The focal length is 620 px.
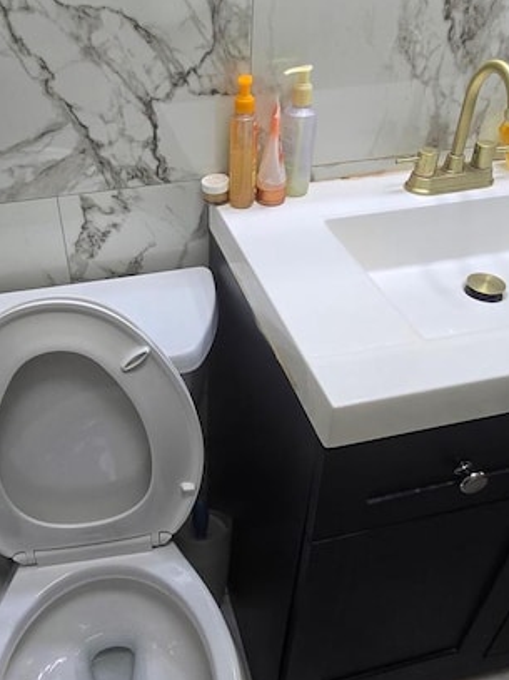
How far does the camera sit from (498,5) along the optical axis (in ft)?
3.29

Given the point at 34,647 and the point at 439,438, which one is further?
the point at 34,647

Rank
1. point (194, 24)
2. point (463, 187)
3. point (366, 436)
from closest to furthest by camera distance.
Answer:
point (366, 436)
point (194, 24)
point (463, 187)

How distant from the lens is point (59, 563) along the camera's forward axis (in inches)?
38.8

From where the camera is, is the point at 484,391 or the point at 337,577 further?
the point at 337,577

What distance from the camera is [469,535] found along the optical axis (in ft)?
3.11

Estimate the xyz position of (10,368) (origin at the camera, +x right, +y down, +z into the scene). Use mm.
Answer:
(-322, 35, 784)

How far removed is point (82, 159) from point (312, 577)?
70cm

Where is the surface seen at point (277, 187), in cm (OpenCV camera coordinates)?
(3, -25, 99)

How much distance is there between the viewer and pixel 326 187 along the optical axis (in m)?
1.07

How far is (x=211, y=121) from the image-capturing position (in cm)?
96

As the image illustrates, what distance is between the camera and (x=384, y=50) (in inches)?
38.6

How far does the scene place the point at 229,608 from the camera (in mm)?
1408

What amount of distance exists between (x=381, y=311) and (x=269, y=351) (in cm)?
16

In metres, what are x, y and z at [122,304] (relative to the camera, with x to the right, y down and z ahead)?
(-0.22, -0.06, 0.98)

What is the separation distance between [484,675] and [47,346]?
1.14 m

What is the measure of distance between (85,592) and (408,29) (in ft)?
3.41

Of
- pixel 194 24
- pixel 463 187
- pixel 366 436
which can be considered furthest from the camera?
pixel 463 187

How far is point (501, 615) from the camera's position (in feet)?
3.75

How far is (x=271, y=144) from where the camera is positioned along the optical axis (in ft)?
3.16

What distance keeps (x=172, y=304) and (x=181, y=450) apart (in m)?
0.23

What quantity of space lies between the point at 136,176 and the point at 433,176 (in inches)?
19.6

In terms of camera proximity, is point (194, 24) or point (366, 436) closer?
point (366, 436)
